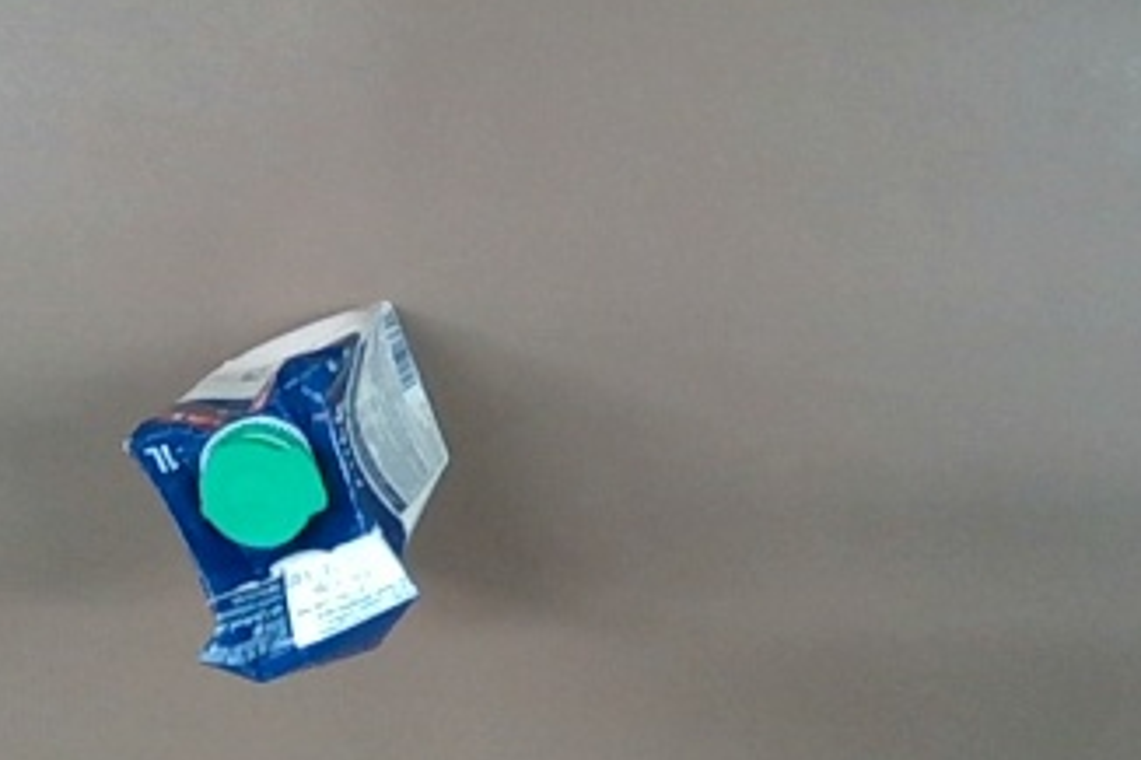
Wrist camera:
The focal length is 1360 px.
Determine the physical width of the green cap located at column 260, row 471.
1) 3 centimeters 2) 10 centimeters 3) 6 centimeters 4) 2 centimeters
1)
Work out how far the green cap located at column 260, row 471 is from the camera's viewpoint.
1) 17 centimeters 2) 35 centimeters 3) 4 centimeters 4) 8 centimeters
2)
